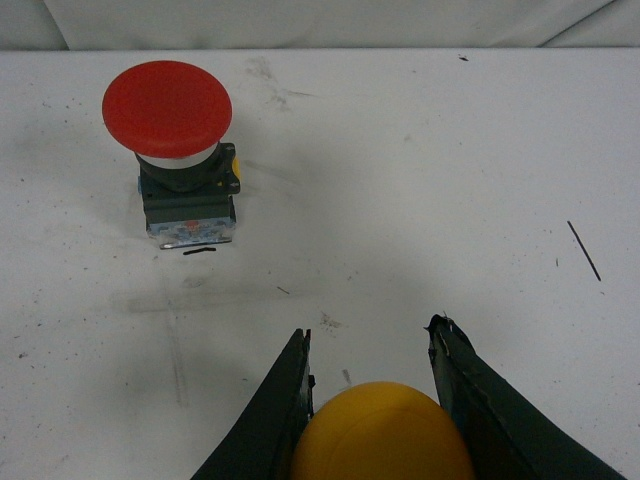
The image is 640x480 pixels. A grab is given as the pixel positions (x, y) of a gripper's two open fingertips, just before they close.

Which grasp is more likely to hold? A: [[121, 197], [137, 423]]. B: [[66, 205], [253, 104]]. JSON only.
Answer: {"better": "B", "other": "finger_hits_object"}

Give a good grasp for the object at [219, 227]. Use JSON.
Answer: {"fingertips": [[90, 171], [259, 148]]}

